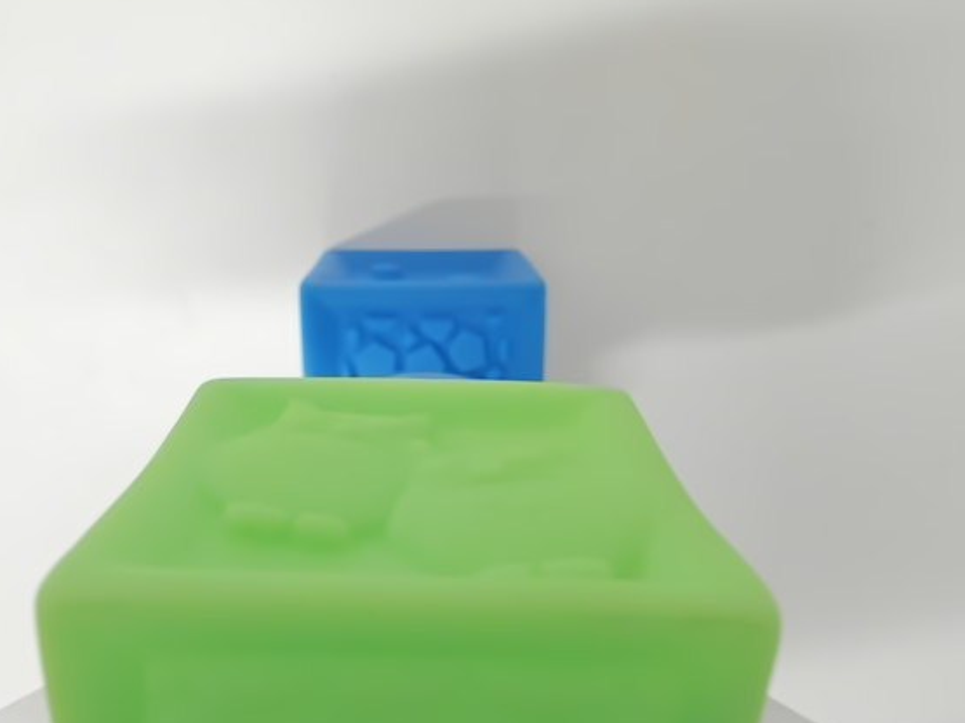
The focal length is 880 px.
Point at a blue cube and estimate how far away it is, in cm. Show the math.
Pixel: (425, 313)
Edges: (301, 312), (544, 315)
Size in pixels = sqrt((544 - 301)^2 + (315 - 312)^2) = 243 px
Physical size ≈ 5.4 cm
Depth = focal length * physical size / size in pixels = 880 * 5.4 / 243 = 19.6 cm
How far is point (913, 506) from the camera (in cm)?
26.0
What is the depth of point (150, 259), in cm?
24.1
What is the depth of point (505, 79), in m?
0.23
